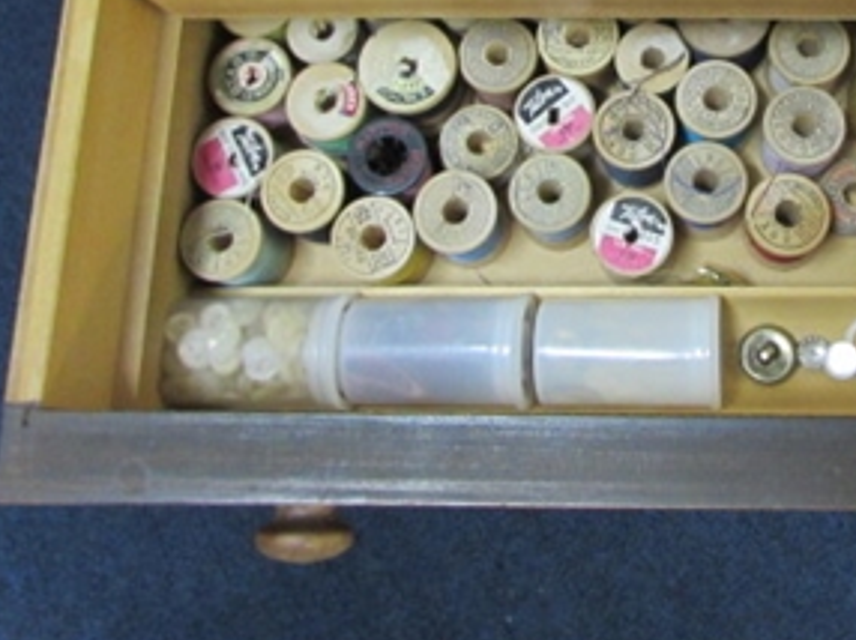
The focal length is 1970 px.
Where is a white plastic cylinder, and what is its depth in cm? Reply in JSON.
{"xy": [630, 354], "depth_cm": 51.9}
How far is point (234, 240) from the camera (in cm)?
53.6
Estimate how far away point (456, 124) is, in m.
0.549
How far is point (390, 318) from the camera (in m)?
0.524
